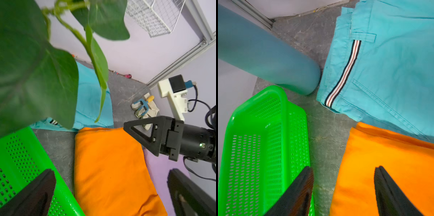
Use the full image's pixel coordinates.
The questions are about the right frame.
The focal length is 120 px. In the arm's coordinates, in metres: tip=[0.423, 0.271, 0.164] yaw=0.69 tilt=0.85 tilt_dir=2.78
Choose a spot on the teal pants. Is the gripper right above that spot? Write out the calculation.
Teal pants: at (412, 65)
Spot straight below the gripper: (376, 157)
Offset right in the image ≈ 0.064 m
Offset up in the image ≈ 0.131 m
Image right, in the arm's axes = (cos(yaw), sin(yaw)) = (cos(0.69), sin(0.69)) = (0.771, 0.637)
Image up, in the arm's axes = (-sin(yaw), cos(yaw)) = (-0.637, 0.771)
Move = offset right × image right + offset up × image up = 0.064 × (0.771, 0.637) + 0.131 × (-0.637, 0.771) = (-0.034, 0.142) m
Target = tip + move = (0.423, 0.271) + (-0.034, 0.142) = (0.389, 0.413) m
Distance to move = √((-0.034)² + 0.142²) = 0.146 m
Lined up (within 0.02 m)? 0.146 ≥ 0.02, so no
